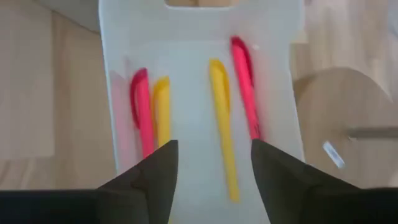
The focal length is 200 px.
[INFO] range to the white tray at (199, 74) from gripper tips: 0.11 metres
